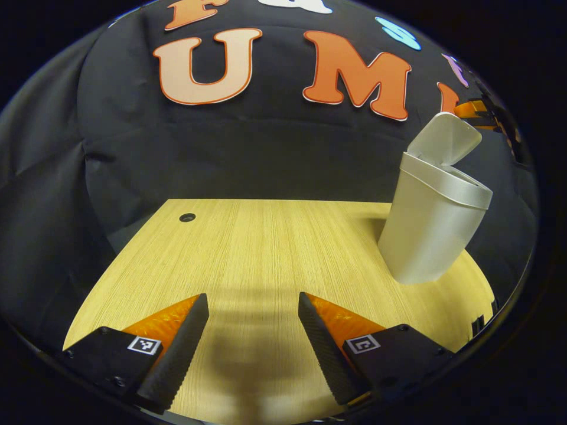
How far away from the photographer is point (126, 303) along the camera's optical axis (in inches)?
7.90

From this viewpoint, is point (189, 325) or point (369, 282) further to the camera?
point (369, 282)

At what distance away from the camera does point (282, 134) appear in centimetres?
43.7

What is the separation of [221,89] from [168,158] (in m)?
0.254

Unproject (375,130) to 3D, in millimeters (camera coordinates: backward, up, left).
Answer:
(-441, 258, -268)

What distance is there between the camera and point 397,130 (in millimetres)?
442

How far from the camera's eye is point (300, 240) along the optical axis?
1.340ft

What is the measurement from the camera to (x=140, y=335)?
0.056m

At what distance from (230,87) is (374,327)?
508mm

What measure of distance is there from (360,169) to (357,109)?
195mm

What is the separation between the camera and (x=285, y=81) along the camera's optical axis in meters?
0.349

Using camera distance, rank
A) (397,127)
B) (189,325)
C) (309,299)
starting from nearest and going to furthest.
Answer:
(189,325), (309,299), (397,127)

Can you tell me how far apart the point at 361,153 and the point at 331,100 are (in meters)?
0.180

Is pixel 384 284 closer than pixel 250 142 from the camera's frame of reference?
Yes

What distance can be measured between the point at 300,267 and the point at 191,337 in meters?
0.275

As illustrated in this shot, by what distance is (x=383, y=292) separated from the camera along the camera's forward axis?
0.960 ft

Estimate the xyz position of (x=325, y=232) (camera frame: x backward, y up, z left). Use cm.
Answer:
(-44.6, -5.5, -10.1)

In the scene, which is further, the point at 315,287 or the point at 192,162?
the point at 192,162

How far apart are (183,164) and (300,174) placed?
0.323m

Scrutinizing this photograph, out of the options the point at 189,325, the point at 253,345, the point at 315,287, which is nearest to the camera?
the point at 189,325

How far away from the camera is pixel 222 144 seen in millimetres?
435

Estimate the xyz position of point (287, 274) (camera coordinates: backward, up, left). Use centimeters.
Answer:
(-31.8, -12.4, -1.1)

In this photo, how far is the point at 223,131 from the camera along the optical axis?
412 millimetres
